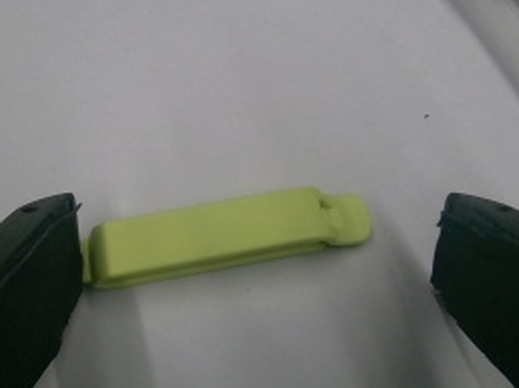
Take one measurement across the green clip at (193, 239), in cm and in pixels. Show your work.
Physical size: about 6.7 cm
Edge pixels: (87, 258), (366, 209)
Size in the image = sqrt((366 - 87)^2 + (258 - 209)^2) = 283 px
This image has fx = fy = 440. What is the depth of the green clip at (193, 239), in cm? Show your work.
Distance = focal length * physical size / size in the image = 440 * 6.7 / 283 = 10.4 cm
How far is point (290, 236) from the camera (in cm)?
9.4
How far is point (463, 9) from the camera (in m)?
0.145
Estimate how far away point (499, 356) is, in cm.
7.1
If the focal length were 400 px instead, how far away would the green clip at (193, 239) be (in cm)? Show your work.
Distance = focal length * physical size / size in the image = 400 * 6.7 / 283 = 9.5 cm
